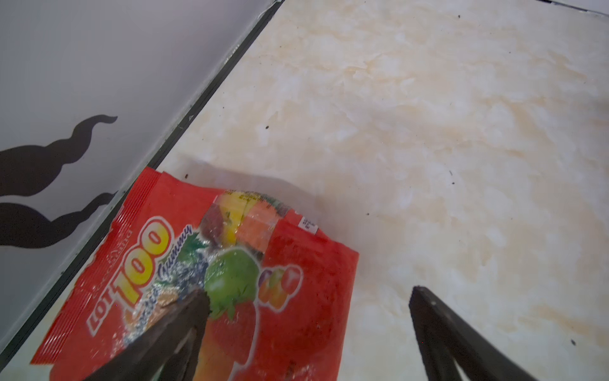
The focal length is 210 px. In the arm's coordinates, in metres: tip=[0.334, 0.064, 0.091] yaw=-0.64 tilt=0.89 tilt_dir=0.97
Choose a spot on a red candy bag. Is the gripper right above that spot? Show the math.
Red candy bag: at (197, 264)
Spot straight below the gripper: (308, 300)
Gap right in the image ≈ -0.070 m
Gap up in the image ≈ 0.019 m
Image right, in the arm's axes = (cos(yaw), sin(yaw)) = (cos(-0.64), sin(-0.64)) = (0.802, -0.597)
Image up, in the arm's axes = (-sin(yaw), cos(yaw)) = (0.597, 0.802)
Move = gap right × image right + gap up × image up = -0.070 × (0.802, -0.597) + 0.019 × (0.597, 0.802) = (-0.045, 0.057) m
New position = tip + move = (0.334, 0.064) + (-0.045, 0.057) = (0.289, 0.121) m
Distance to move = √((-0.045)² + 0.057²) = 0.073 m
Lined up (within 0.02 m)? 0.073 ≥ 0.02, so no
